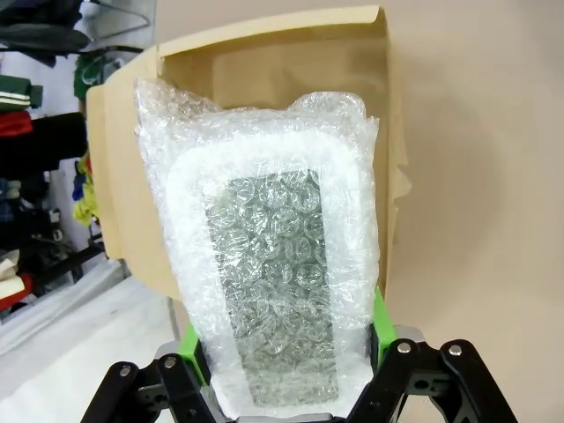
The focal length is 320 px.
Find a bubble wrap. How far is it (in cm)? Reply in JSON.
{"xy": [263, 193], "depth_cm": 10.1}
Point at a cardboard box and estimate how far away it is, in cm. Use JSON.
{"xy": [263, 62], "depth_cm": 28.6}
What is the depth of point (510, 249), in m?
0.257
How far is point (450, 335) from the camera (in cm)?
30.3
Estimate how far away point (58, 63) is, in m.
1.466
